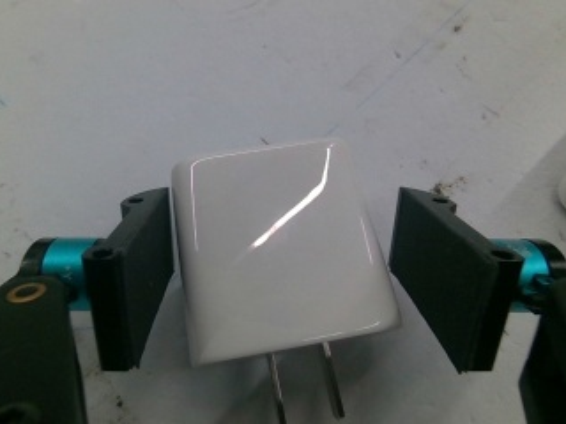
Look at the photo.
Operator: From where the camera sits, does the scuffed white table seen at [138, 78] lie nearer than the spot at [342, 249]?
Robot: No
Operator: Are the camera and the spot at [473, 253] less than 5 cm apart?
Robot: No
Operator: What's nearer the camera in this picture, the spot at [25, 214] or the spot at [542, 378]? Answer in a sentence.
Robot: Of the two, the spot at [25, 214] and the spot at [542, 378], the one nearest the camera is the spot at [542, 378].
